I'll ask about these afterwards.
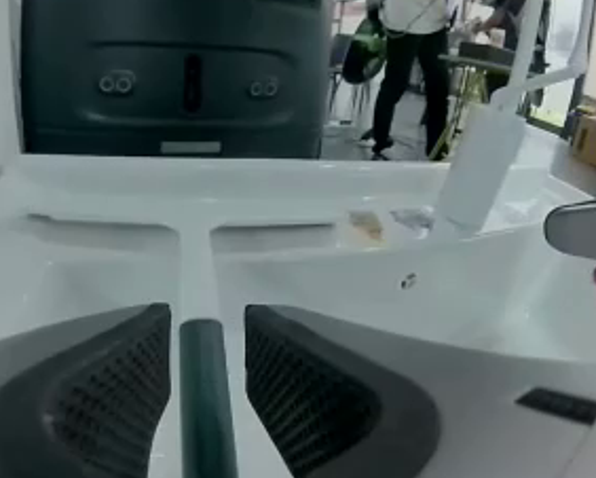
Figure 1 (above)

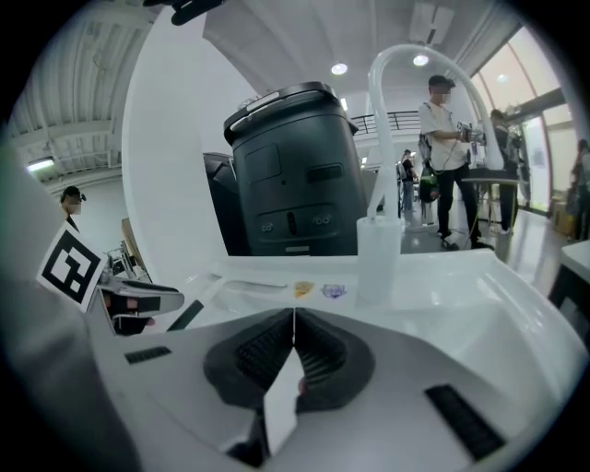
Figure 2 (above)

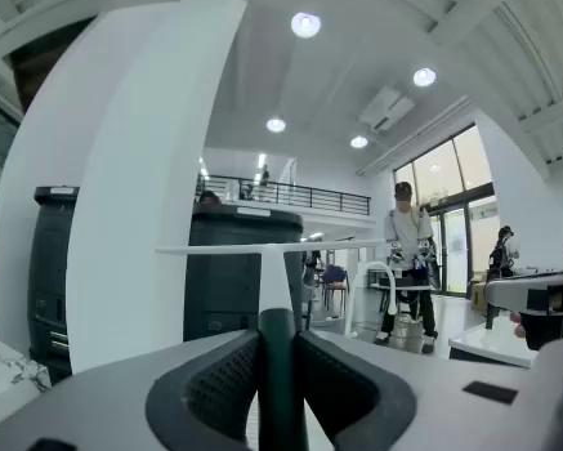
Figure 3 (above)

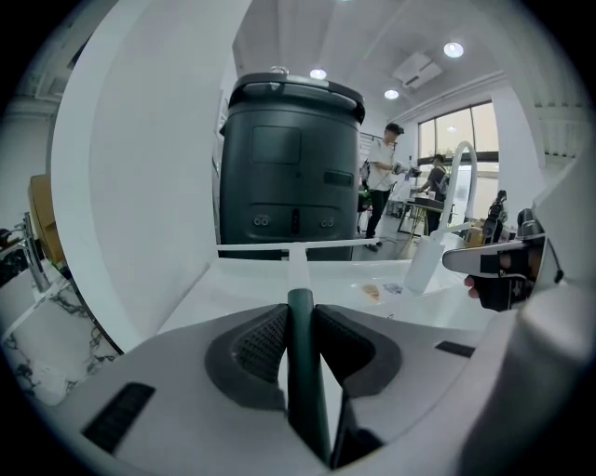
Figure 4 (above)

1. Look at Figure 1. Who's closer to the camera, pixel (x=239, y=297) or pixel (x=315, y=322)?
pixel (x=315, y=322)
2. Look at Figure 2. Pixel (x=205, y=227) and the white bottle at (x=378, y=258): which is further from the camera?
pixel (x=205, y=227)
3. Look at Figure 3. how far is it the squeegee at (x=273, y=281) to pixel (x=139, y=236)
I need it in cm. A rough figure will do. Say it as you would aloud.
thirty-two centimetres
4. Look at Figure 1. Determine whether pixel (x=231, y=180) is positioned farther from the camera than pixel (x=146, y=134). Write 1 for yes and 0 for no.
0
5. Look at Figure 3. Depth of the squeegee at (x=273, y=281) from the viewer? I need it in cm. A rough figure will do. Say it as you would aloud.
thirteen centimetres
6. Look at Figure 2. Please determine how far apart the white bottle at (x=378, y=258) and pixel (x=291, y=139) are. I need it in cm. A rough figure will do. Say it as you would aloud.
forty-eight centimetres
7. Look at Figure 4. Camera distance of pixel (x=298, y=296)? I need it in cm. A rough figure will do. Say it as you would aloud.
ten centimetres
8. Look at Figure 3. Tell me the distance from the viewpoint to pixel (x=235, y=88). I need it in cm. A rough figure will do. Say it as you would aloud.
four hundred fifty centimetres
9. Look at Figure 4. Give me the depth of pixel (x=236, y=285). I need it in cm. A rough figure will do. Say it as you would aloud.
twenty-three centimetres
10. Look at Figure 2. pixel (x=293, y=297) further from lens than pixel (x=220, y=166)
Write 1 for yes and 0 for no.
0
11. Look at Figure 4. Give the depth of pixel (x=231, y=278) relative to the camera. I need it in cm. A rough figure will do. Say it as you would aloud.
twenty-four centimetres
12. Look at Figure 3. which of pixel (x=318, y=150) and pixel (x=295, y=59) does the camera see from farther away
pixel (x=318, y=150)
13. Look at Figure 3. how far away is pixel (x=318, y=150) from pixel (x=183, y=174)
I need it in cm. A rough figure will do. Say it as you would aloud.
six hundred fifty-three centimetres
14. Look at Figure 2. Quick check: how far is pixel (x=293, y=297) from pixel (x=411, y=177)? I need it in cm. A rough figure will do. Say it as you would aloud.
three hundred eighty-nine centimetres
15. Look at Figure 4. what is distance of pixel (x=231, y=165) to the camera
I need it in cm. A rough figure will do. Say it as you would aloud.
forty-one centimetres
